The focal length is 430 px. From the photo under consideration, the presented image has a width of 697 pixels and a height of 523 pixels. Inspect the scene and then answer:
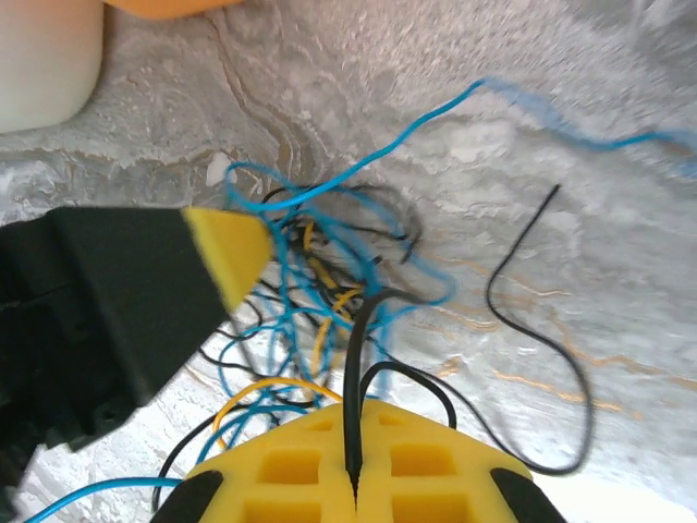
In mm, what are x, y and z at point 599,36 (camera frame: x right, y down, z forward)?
(86, -78, 146)

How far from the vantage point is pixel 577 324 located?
0.490 feet

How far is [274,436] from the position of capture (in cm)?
7.6

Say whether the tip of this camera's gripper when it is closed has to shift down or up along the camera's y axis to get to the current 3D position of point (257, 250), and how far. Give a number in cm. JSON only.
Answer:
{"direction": "up", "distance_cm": 4.0}

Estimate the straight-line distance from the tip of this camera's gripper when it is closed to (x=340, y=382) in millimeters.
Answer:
101

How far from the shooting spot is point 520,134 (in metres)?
0.158

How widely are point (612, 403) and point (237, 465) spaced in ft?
0.440

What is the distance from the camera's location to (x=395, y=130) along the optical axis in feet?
0.590

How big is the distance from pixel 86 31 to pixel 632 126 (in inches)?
11.24

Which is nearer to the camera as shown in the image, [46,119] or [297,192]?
[297,192]

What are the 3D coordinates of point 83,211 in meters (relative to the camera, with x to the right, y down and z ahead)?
(-0.070, -0.013, 0.111)

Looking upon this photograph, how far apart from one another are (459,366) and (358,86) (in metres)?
0.127

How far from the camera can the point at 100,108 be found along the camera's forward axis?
0.887 ft

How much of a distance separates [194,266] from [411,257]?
8.8 cm

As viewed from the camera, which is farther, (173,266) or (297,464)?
(173,266)

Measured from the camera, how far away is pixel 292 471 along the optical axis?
0.240 feet

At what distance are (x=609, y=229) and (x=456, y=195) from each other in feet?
0.179

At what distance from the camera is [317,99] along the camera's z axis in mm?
197

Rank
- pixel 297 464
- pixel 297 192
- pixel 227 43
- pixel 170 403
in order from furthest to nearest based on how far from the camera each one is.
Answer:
pixel 170 403, pixel 227 43, pixel 297 192, pixel 297 464

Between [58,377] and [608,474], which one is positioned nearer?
[58,377]

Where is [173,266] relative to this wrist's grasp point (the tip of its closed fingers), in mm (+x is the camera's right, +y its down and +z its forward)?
(-52, -34, 30)

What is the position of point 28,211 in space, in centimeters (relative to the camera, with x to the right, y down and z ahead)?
(-23.6, -3.7, 30.9)

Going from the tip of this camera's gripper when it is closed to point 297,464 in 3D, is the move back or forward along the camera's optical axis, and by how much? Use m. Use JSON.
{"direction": "back", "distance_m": 0.021}

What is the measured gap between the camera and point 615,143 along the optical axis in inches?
5.66

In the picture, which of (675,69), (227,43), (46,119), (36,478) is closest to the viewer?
(675,69)

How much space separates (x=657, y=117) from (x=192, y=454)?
0.262 metres

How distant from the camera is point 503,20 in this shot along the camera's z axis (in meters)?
0.160
